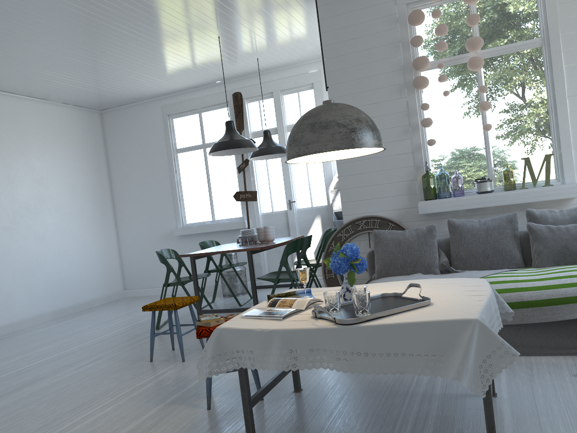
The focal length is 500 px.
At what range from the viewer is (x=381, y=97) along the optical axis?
544 cm

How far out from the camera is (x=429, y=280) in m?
3.37

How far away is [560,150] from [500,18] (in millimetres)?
1456

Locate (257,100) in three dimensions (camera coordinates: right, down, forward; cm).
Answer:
(-53, -215, 857)

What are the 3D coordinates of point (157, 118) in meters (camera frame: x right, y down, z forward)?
(-2.43, -1.98, 9.28)

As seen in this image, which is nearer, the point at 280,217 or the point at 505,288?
the point at 505,288

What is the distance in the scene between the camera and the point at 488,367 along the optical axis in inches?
92.0

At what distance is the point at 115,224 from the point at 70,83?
2973mm

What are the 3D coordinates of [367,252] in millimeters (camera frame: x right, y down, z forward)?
(814, 275, 5140)

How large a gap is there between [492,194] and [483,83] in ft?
3.81

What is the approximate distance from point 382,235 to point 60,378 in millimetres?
3371

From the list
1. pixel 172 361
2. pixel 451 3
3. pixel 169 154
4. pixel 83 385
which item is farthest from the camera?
pixel 169 154

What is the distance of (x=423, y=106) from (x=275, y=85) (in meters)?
3.78

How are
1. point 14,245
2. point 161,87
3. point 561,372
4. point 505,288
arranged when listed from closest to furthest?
point 561,372
point 505,288
point 14,245
point 161,87

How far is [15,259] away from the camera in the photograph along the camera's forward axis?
768cm

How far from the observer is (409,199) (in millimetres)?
5411

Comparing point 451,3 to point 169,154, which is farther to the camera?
point 169,154

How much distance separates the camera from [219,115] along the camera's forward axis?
8.88 meters

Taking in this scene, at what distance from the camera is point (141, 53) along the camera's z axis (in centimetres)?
682

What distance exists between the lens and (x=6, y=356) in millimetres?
5887

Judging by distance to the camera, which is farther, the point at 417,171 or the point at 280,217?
the point at 280,217

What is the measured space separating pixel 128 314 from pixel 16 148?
3171 mm

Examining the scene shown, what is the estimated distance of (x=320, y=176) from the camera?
8.27m
